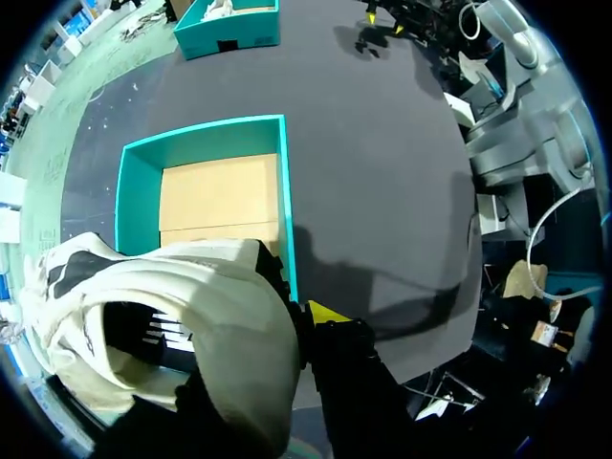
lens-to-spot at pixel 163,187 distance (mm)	375
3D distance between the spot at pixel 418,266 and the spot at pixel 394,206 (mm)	161
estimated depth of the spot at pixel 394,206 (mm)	430
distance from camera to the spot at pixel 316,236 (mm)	408
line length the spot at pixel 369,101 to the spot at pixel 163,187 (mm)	556
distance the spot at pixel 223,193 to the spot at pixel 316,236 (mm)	210
